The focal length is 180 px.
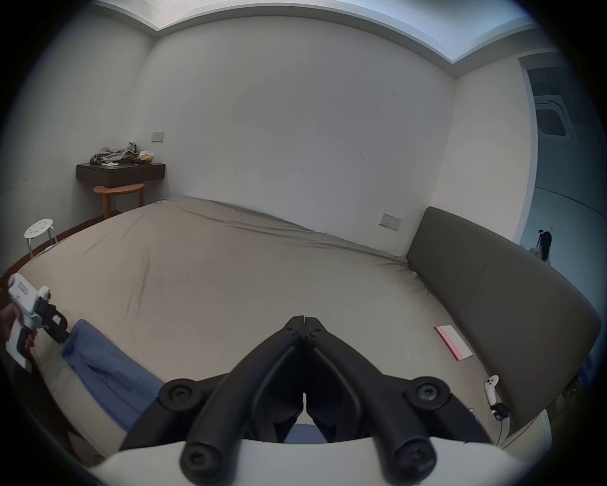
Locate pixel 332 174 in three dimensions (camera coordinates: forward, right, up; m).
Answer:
(1.228, 0.208, 0.497)

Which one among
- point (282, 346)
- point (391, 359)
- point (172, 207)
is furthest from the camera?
point (172, 207)

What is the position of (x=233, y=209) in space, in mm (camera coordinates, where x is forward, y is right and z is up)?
(1267, -518, 253)

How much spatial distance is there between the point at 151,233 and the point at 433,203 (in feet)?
6.17

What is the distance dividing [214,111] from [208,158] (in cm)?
39.2

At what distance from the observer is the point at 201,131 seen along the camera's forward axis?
1.13 metres

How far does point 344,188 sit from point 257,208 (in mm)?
670

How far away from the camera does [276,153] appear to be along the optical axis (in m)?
1.19

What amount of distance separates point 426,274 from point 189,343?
132.9 centimetres

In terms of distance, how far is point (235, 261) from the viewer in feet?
2.31

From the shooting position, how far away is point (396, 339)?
1.727 ft

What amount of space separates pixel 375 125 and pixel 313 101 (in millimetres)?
484

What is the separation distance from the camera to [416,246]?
125.3 centimetres

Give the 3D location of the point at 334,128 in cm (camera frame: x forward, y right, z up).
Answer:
(110.4, 21.9, 81.4)

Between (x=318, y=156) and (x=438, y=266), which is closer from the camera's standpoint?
(x=438, y=266)

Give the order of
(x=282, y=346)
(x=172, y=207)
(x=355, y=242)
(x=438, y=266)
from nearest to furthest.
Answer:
(x=282, y=346) → (x=438, y=266) → (x=172, y=207) → (x=355, y=242)

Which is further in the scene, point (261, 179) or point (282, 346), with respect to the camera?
point (261, 179)

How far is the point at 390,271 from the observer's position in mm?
1077

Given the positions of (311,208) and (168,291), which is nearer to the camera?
(168,291)

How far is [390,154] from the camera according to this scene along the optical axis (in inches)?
44.78

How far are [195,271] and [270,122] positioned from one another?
3.685 ft

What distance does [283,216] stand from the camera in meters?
1.36

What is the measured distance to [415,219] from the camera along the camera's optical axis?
50.95 inches
